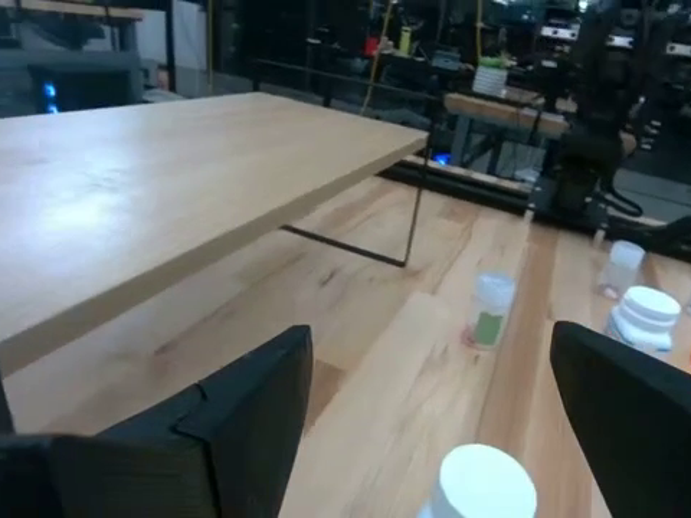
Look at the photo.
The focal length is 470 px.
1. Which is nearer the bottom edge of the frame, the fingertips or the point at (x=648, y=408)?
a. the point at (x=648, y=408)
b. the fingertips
a.
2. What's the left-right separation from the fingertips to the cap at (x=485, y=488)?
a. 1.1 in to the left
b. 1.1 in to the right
b.
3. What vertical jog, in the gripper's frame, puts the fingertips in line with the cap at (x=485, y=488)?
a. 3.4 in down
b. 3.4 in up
a.
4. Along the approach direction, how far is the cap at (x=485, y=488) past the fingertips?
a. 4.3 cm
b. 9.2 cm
a.
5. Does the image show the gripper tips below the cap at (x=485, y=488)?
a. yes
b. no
b.
